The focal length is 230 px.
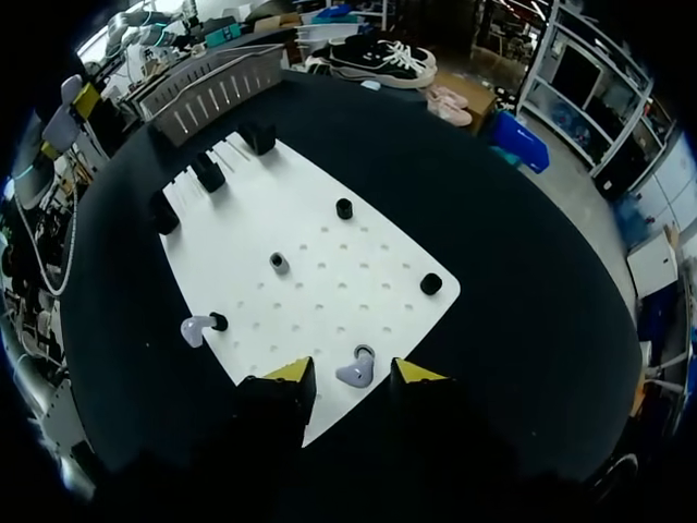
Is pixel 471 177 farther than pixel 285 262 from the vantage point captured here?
Yes

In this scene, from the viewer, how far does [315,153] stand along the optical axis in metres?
0.204

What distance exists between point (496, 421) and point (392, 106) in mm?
353

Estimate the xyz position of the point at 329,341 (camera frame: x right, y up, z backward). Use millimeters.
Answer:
(-15, -42, -137)

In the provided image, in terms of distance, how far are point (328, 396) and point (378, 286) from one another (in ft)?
0.254

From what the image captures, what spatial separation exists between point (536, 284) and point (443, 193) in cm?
11.7

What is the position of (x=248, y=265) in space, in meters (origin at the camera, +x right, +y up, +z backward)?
(-0.077, 0.006, -0.156)

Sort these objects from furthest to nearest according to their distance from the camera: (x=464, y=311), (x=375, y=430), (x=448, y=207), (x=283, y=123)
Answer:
(x=283, y=123), (x=448, y=207), (x=464, y=311), (x=375, y=430)

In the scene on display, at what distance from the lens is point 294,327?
0.140m

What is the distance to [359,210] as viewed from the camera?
0.556ft

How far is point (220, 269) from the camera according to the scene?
156mm

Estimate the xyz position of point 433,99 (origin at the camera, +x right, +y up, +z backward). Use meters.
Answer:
(0.252, 0.544, -0.535)

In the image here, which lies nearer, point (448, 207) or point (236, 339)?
point (236, 339)

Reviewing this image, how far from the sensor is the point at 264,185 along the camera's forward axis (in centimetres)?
18.3

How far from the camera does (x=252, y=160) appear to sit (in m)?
0.196

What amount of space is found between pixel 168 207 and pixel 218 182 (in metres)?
0.058

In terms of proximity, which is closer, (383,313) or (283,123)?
(383,313)

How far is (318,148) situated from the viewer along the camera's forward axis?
0.678ft

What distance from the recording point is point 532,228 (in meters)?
0.172

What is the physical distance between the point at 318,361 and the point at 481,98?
115.7 cm

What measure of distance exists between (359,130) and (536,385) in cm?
29.9

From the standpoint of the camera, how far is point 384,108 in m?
0.237

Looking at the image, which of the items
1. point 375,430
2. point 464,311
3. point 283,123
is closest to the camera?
point 375,430
